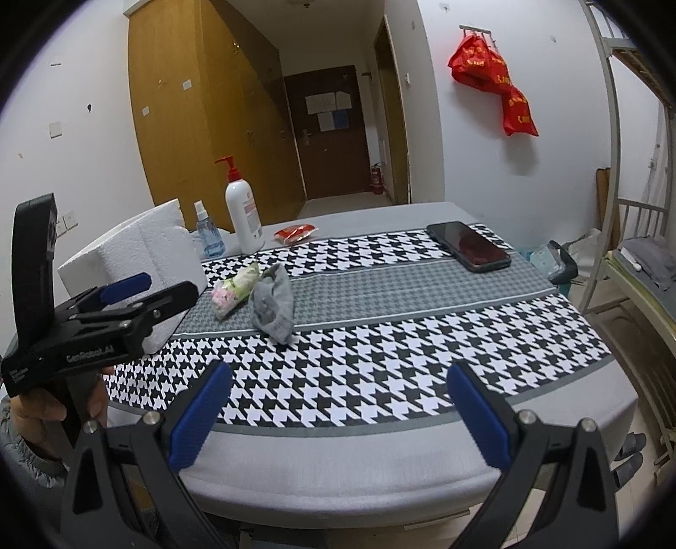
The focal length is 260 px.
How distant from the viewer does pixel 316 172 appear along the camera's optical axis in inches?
145.66

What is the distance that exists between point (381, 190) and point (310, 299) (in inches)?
143.97

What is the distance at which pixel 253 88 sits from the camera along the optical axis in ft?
5.920

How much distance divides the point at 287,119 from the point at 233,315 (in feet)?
12.150

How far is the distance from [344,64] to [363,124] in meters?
1.026

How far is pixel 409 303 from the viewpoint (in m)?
0.294

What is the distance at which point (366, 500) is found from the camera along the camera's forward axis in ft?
0.417

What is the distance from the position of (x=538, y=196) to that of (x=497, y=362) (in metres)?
1.639

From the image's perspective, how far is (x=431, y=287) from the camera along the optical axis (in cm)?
31.1

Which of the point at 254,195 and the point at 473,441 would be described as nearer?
the point at 473,441

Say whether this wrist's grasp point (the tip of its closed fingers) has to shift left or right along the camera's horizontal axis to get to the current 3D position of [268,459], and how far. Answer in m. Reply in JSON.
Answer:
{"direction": "left", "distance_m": 0.055}

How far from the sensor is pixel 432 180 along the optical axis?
1.436 metres

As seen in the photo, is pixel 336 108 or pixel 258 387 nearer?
pixel 258 387

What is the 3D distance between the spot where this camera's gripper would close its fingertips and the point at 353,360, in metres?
0.114

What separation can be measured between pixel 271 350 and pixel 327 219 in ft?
1.321

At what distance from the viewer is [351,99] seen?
9.962 feet

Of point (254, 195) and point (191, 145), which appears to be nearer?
point (191, 145)

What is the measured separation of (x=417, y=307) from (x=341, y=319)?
0.287ft

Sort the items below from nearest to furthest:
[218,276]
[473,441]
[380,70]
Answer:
[473,441]
[218,276]
[380,70]

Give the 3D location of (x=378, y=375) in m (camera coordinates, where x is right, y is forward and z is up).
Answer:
(0.035, 0.218, -0.077)

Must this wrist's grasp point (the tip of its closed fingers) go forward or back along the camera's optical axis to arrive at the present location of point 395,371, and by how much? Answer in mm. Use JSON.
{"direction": "forward", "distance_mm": 88}

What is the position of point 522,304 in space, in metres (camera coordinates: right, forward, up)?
(0.220, 0.253, -0.020)

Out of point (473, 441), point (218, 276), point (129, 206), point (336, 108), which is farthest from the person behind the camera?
point (336, 108)

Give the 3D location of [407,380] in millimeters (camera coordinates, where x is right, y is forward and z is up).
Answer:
(59, 207, -80)

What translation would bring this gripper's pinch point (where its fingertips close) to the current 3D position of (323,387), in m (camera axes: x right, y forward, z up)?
(-0.014, 0.086, -0.051)

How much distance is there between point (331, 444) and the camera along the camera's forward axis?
6.61 inches

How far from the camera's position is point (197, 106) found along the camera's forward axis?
1084 millimetres
